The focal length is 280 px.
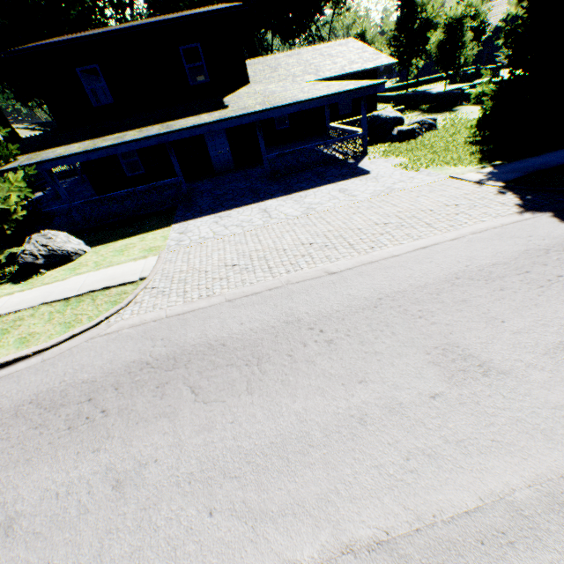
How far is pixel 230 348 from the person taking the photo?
198 inches

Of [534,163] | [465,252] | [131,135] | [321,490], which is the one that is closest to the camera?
[321,490]

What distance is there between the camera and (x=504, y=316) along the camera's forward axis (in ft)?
14.7

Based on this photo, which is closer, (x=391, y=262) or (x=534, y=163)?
(x=391, y=262)

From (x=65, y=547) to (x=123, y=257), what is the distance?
7808mm

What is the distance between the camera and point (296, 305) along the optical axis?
5.65 meters

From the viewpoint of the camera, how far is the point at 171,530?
301 centimetres

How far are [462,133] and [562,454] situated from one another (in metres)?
15.6

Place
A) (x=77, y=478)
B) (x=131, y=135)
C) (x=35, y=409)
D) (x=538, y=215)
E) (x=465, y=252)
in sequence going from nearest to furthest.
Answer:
1. (x=77, y=478)
2. (x=35, y=409)
3. (x=465, y=252)
4. (x=538, y=215)
5. (x=131, y=135)

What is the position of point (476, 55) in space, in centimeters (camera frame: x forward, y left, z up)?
(4006, -2761, 3224)

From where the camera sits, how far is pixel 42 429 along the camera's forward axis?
4352 mm

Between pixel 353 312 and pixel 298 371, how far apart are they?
1.59 metres

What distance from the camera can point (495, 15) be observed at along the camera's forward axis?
38.8 metres

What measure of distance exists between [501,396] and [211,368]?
4112 mm

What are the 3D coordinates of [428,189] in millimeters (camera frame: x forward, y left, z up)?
(9148, -4760, 2988)

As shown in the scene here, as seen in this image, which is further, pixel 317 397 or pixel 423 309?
pixel 423 309

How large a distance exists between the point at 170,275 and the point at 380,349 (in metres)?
5.66

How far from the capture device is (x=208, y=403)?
4195 mm

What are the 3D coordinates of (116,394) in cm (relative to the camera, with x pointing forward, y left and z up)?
(465, 272, -185)

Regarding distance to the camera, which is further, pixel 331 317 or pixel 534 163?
pixel 534 163

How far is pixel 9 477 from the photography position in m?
3.83

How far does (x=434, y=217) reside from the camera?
24.7 ft

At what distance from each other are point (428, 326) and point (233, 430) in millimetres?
3402
